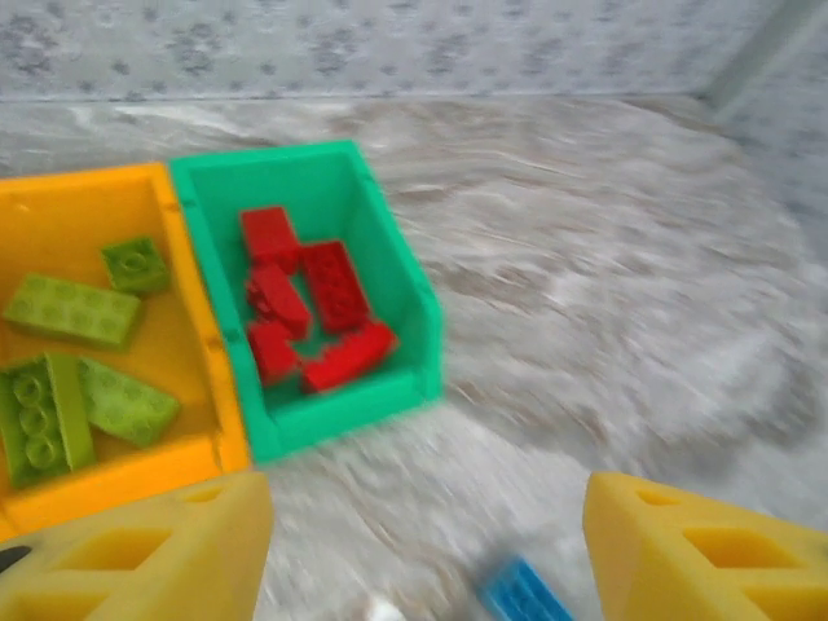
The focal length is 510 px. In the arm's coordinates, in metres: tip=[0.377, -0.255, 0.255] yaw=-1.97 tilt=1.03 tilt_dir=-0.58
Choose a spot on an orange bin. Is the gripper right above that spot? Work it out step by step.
Orange bin: pixel (58, 219)
Going straight down, the gripper lands at: (311, 586)
Gap right in the image ~ -0.169 m
Gap up in the image ~ 0.177 m
Image right, in the arm's axes = (cos(yaw), sin(yaw)) = (cos(-1.97), sin(-1.97)) = (-0.389, -0.921)
Image up, in the arm's axes = (-sin(yaw), cos(yaw)) = (0.921, -0.389)
Move = gap right * image right + gap up * image up = -0.169 * (-0.389, -0.921) + 0.177 * (0.921, -0.389) = (0.229, 0.087) m
New position = tip + move = (0.377, -0.255) + (0.229, 0.087) = (0.606, -0.168) m
Distance to move = sqrt(0.229**2 + 0.087**2) = 0.245 m
Lined up (within 0.02 m)? 0.245 >= 0.02, so no
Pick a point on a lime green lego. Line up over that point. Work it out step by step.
Lime green lego: pixel (56, 307)
Going straight down, the gripper lands at: (311, 586)
Gap right in the image ~ -0.166 m
Gap up in the image ~ 0.137 m
Image right, in the arm's axes = (cos(yaw), sin(yaw)) = (cos(-1.97), sin(-1.97)) = (-0.389, -0.921)
Image up, in the arm's axes = (-sin(yaw), cos(yaw)) = (0.921, -0.389)
Move = gap right * image right + gap up * image up = -0.166 * (-0.389, -0.921) + 0.137 * (0.921, -0.389) = (0.191, 0.100) m
New position = tip + move = (0.377, -0.255) + (0.191, 0.100) = (0.568, -0.155) m
Distance to move = sqrt(0.191**2 + 0.100**2) = 0.216 m
Already lined up (within 0.02 m)? 0.216 >= 0.02, so no
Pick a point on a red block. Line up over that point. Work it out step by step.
Red block: pixel (334, 287)
Going straight down, the gripper lands at: (311, 586)
Gap right in the image ~ -0.008 m, ignoring height (the point only appears right of the landing spot because of the viewpoint)
Gap up in the image ~ 0.181 m
Image right, in the arm's axes = (cos(yaw), sin(yaw)) = (cos(-1.97), sin(-1.97)) = (-0.389, -0.921)
Image up, in the arm's axes = (-sin(yaw), cos(yaw)) = (0.921, -0.389)
Move = gap right * image right + gap up * image up = -0.008 * (-0.389, -0.921) + 0.181 * (0.921, -0.389) = (0.170, -0.063) m
New position = tip + move = (0.377, -0.255) + (0.170, -0.063) = (0.547, -0.318) m
Distance to move = sqrt(0.170**2 + (-0.063)**2) = 0.181 m
Already lined up (within 0.02 m)? 0.181 >= 0.02, so no
